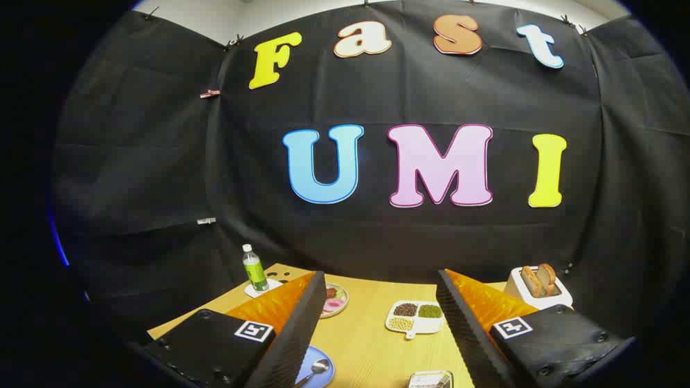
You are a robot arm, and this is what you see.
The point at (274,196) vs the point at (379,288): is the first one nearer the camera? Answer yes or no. No.
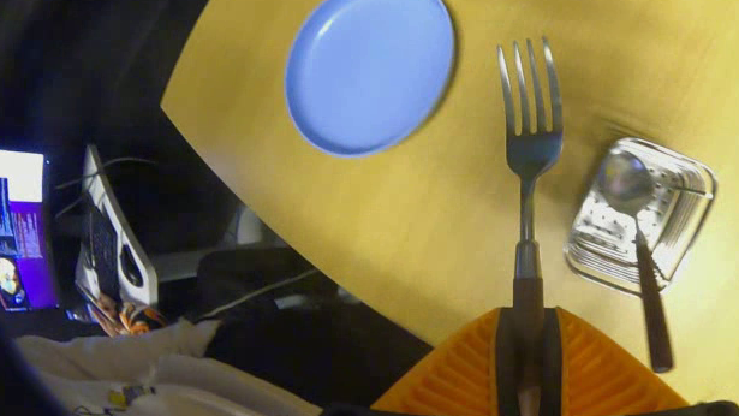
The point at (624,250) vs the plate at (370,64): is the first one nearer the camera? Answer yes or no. Yes.
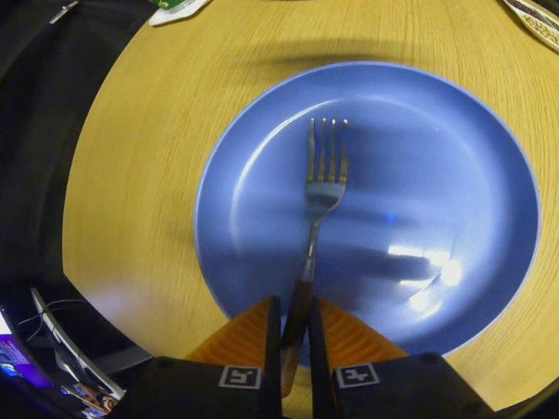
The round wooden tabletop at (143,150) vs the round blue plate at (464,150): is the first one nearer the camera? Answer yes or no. No.
